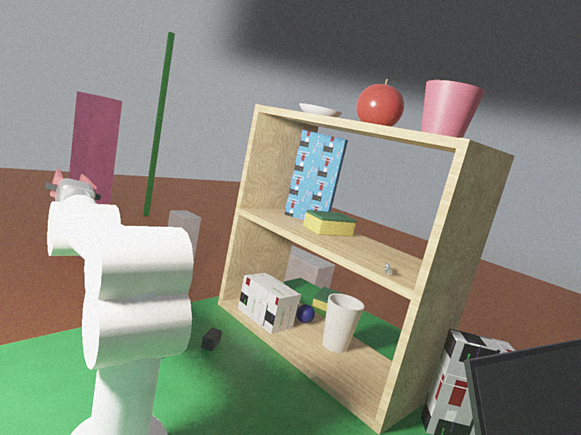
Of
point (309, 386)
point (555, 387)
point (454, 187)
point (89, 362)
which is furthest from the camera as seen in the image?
point (309, 386)

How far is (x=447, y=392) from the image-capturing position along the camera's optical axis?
1.934ft

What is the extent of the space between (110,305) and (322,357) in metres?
0.47

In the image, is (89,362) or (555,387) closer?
(89,362)

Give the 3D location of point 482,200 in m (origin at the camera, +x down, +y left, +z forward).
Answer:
(-0.025, -0.282, 0.580)

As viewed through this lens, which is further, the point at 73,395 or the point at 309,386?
the point at 309,386

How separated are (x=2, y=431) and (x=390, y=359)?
63.7 centimetres

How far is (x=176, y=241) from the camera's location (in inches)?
15.87

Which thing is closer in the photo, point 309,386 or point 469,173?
point 469,173

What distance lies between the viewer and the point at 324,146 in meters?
0.81

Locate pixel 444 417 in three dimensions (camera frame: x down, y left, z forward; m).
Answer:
(0.303, -0.232, 0.598)

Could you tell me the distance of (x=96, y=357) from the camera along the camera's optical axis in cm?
35.3

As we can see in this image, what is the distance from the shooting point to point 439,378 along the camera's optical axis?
0.60m

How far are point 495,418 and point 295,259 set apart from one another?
1697 mm

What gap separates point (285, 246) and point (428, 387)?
43.1cm

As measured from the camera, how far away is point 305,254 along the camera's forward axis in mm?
2254

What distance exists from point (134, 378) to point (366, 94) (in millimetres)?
549

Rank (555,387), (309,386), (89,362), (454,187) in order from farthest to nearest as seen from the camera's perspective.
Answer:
(309,386) → (555,387) → (454,187) → (89,362)

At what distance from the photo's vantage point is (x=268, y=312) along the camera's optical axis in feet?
2.54

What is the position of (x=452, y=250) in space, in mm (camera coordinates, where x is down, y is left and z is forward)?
(47, -230, 560)

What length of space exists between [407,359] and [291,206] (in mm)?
394

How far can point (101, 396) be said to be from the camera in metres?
0.40

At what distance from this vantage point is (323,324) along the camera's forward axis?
85.9 centimetres
